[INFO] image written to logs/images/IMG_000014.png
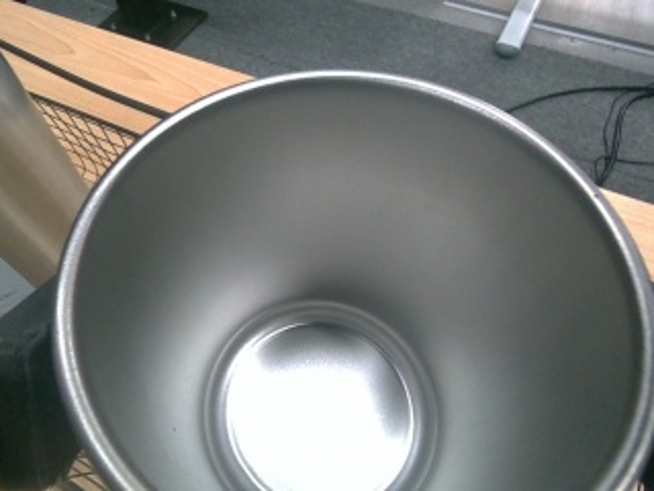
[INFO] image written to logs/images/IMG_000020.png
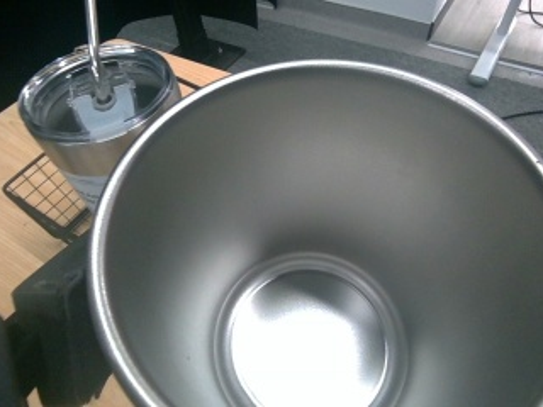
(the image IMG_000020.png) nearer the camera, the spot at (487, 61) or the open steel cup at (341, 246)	The open steel cup at (341, 246).
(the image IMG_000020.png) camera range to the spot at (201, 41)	155.2 centimetres.
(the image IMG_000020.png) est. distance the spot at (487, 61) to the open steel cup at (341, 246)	164.6 centimetres.
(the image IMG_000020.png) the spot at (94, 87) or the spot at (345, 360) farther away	The spot at (94, 87).
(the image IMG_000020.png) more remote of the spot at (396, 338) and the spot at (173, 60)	The spot at (173, 60).
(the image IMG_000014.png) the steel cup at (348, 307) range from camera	11.8 centimetres.
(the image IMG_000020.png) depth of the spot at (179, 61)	51.7 centimetres.
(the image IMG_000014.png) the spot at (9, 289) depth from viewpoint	16.0 centimetres.
